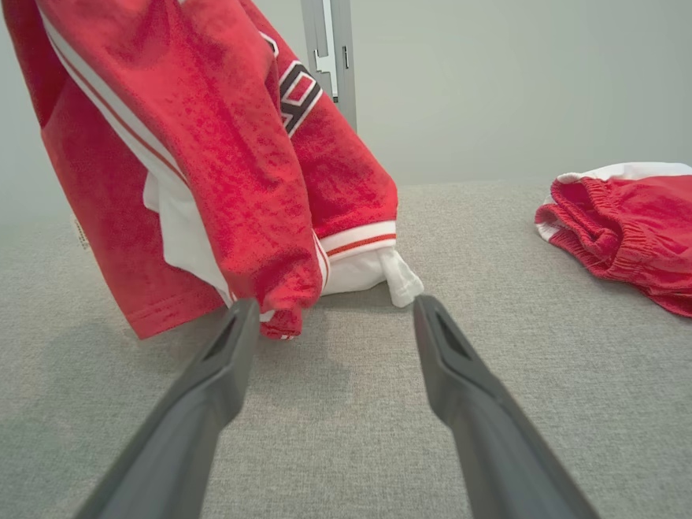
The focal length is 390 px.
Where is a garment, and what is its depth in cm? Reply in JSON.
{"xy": [249, 193], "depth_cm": 18.4}
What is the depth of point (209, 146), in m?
0.18
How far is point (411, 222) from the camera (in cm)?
39.1
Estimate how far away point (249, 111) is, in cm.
17.6
